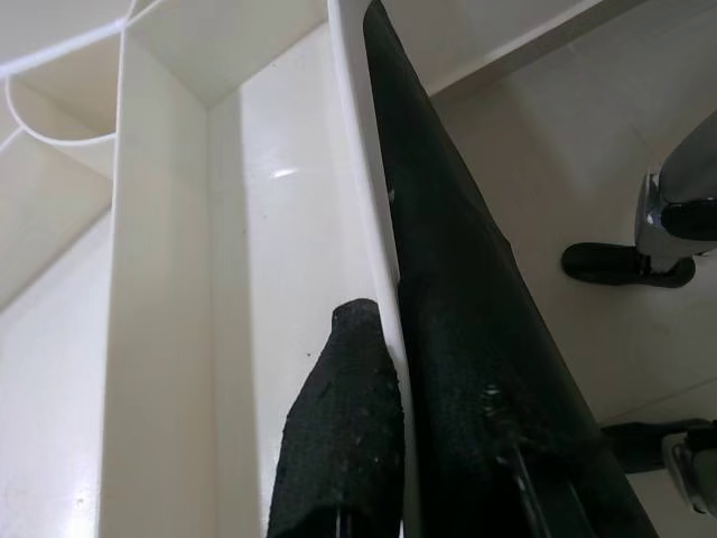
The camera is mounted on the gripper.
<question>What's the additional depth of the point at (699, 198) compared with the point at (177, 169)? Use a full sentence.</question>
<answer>Subtracting the depth of the point at (177, 169) from that of the point at (699, 198) gives 30.6 cm.</answer>
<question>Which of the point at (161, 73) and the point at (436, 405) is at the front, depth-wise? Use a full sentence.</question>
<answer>Of the point at (161, 73) and the point at (436, 405), nearest the camera position is the point at (436, 405).</answer>
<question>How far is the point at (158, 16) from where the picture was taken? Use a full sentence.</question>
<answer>Relative to the camera, the point at (158, 16) sits at a depth of 16.7 cm.</answer>
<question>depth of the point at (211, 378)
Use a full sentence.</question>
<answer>As far as I can tell, the point at (211, 378) is 14.7 cm from the camera.</answer>
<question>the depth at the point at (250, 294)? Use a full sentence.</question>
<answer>The range from the camera to the point at (250, 294) is 15.4 cm.</answer>
